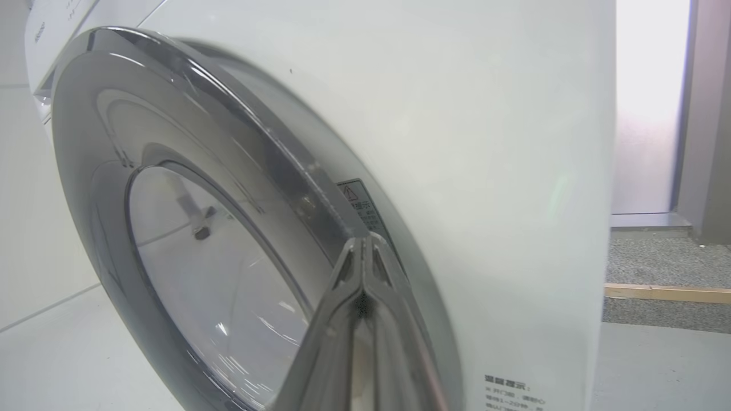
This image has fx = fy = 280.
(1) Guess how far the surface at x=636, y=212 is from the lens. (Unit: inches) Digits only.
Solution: 30.6
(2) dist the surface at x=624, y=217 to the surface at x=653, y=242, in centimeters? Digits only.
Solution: 10.6
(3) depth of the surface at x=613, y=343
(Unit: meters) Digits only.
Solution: 0.583
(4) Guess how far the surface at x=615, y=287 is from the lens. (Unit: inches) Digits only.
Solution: 23.6
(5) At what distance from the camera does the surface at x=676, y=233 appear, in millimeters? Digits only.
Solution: 686
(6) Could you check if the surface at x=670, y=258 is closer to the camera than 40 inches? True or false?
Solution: true
